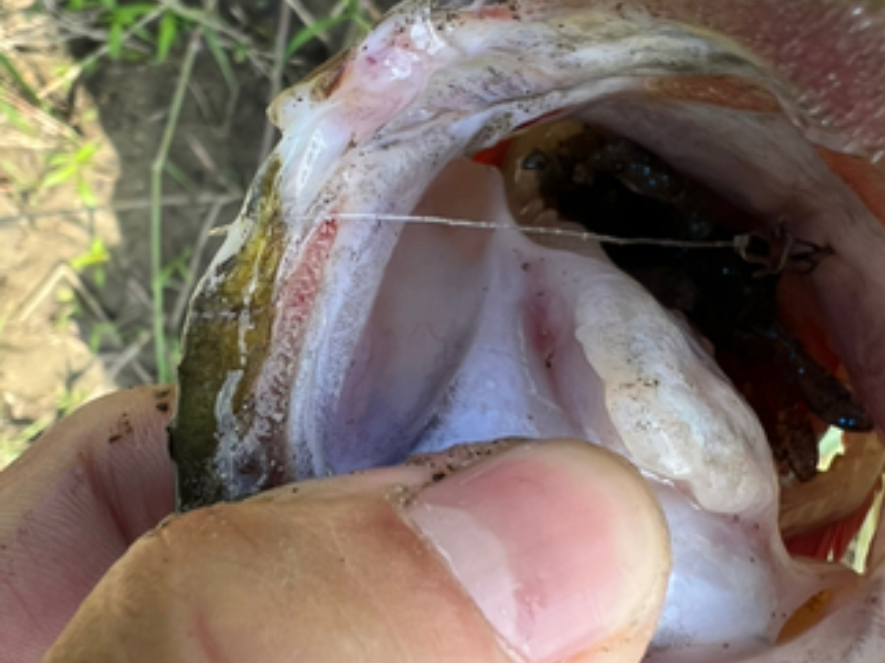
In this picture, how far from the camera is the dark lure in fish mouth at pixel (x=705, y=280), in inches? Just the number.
4.6
